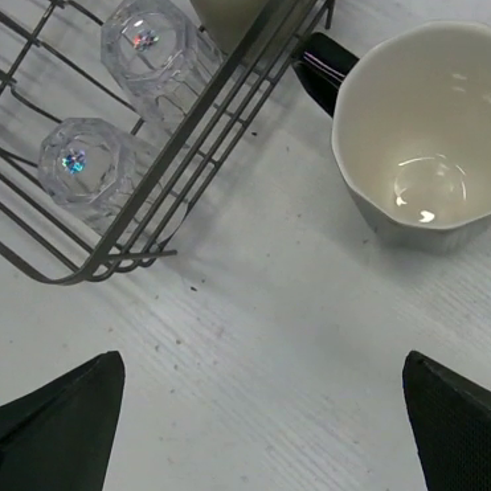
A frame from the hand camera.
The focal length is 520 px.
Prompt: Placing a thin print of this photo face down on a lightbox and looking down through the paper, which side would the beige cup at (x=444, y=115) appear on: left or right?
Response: left

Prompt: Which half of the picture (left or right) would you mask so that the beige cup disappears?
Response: right

